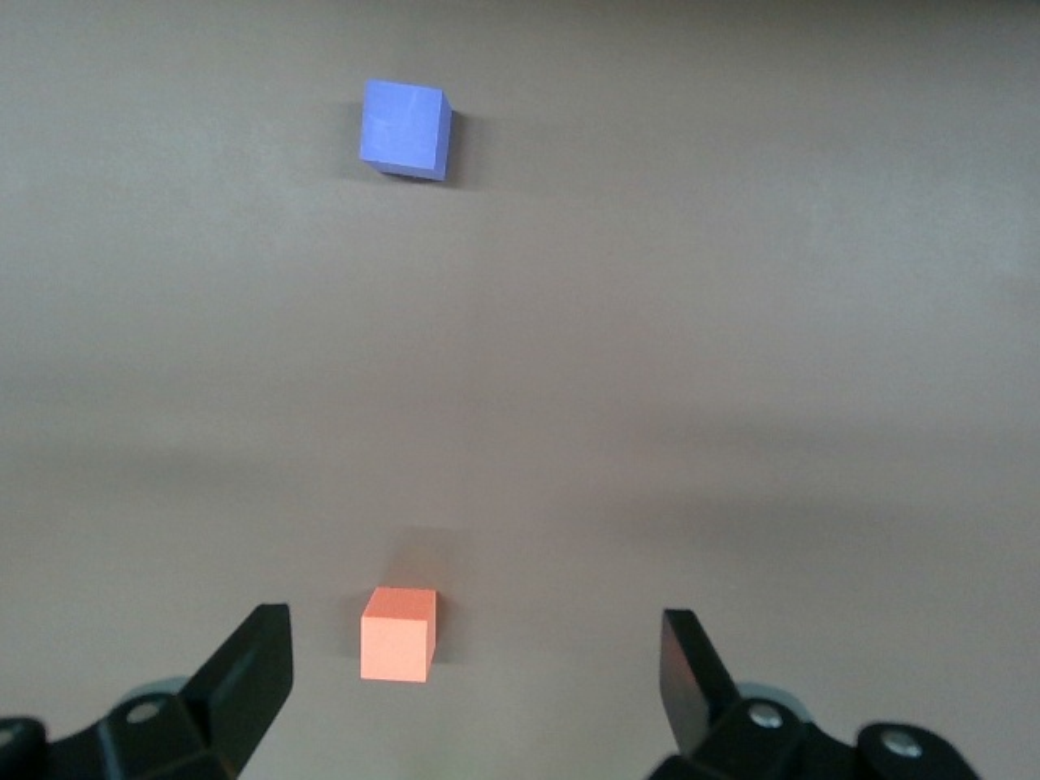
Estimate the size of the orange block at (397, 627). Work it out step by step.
Actual span ≈ 8.2 cm
Endpoints: (396, 679), (399, 588)
Span in pixels = √((399 - 396)² + (679 - 588)²) = 91 px
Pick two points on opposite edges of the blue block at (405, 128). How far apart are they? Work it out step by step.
Actual span ≈ 6.6 cm
Endpoints: (401, 174), (410, 85)
Span in pixels = √((410 - 401)² + (174 - 85)²) = 89 px
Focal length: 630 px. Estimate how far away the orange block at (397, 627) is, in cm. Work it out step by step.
Depth = focal length · actual span / span in pixels = 630 · 8.2 / 91 = 56.8 cm
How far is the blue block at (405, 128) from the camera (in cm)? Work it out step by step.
Depth = focal length · actual span / span in pixels = 630 · 6.6 / 89 = 46.7 cm
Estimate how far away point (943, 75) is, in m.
0.536
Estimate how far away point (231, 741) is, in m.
0.121
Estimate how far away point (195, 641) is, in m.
0.638
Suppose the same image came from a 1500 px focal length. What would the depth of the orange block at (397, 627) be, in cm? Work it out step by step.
Depth = focal length · actual span / span in pixels = 1500 · 8.2 / 91 = 135.2 cm
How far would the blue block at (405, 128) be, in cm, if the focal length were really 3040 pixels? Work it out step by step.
Depth = focal length · actual span / span in pixels = 3040 · 6.6 / 89 = 225.4 cm
